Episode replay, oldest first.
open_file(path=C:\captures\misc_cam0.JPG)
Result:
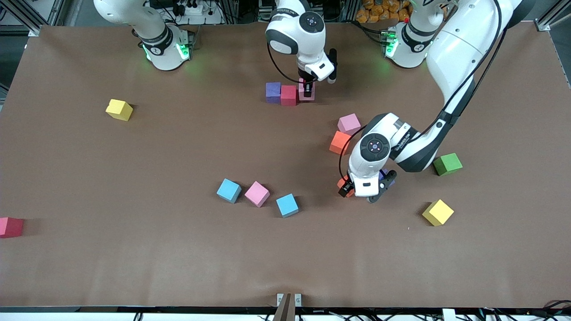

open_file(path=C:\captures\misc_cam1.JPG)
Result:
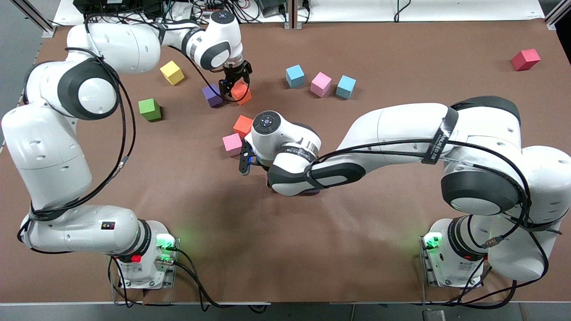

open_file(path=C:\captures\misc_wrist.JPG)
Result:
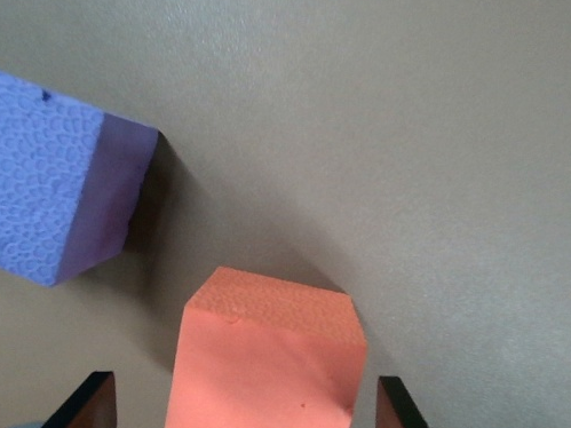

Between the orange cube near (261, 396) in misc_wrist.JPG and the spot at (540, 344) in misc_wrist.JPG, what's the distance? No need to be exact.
13 centimeters
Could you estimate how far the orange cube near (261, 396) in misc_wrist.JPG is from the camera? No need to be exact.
14 centimeters
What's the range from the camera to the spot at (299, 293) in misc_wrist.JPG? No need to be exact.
18 centimeters
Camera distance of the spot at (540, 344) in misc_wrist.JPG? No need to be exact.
20 centimeters
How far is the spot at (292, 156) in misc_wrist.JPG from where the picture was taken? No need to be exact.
19 centimeters
